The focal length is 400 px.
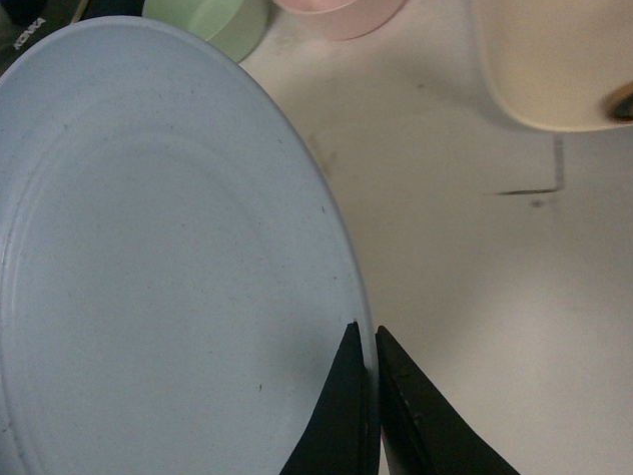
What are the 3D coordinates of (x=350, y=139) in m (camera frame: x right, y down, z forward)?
(0.025, -0.072, 0.294)

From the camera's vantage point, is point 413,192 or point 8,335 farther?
point 413,192

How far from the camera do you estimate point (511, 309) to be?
222 mm

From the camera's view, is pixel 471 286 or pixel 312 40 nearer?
pixel 471 286

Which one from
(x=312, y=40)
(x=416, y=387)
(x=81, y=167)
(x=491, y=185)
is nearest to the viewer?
(x=416, y=387)

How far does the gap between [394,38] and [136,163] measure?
22.8 cm

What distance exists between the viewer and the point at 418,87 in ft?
0.920

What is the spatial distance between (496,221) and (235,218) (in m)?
0.170

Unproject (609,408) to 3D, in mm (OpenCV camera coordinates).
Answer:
(144, 84, 193)

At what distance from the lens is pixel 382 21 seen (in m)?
0.301

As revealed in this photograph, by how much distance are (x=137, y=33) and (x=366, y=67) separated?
0.207 meters

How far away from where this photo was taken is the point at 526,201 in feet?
0.762

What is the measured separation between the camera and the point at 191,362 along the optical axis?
136 mm

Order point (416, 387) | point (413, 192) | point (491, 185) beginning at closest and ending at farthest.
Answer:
point (416, 387)
point (491, 185)
point (413, 192)

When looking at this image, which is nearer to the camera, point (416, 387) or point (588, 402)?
point (416, 387)

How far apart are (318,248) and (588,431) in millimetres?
183

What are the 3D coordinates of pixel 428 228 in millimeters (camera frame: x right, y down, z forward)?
(71, -5, 253)

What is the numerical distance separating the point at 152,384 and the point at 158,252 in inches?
1.91

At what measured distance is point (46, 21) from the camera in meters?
0.344

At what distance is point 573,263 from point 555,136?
0.076 metres

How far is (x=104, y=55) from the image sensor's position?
0.141 metres

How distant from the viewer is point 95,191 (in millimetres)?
160

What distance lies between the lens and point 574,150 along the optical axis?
0.228m
